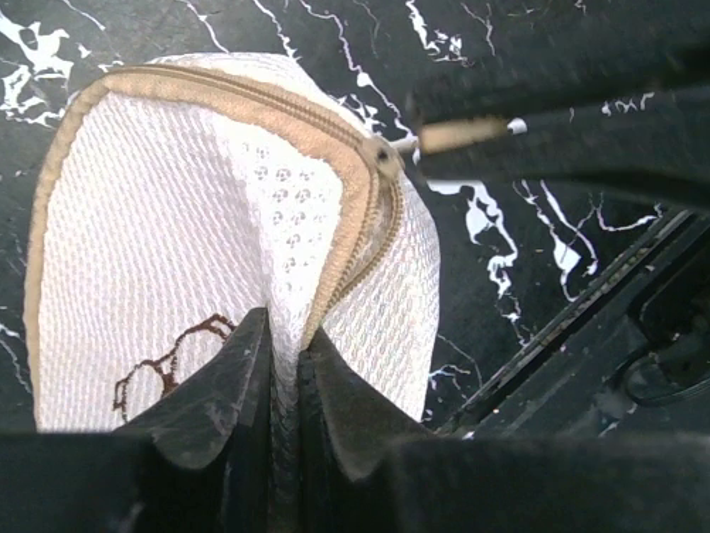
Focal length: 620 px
* **measured depth of the point at (502,159) (inches):** 4.2
* **d(the slider near (387,159), the point at (502,159)) (inches):** 1.0
* **nearest pick (the slider near (387,159), the point at (350,80)):** slider near (387,159)
* **camera-to-point at (659,12) distance (inches):** 3.5
* **the point at (604,131) camera range (inches):** 3.8
